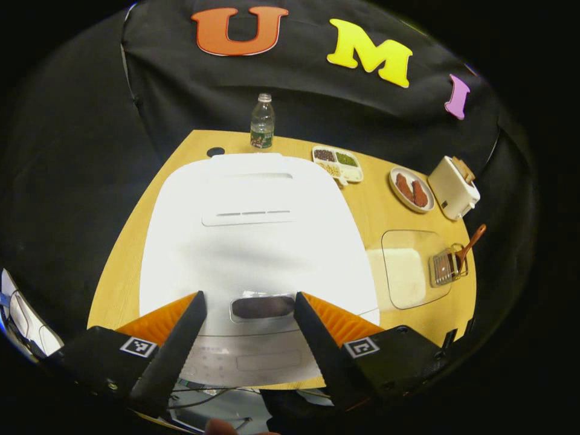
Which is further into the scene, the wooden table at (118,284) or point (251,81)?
Point (251,81) lies farther out.
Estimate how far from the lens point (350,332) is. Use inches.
3.6 in or so.
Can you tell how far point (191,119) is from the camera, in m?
Estimated at 0.580 m.
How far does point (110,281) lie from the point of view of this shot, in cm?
Close to 23.5 cm.
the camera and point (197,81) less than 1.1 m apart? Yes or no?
Yes.
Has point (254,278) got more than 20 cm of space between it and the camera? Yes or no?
No.
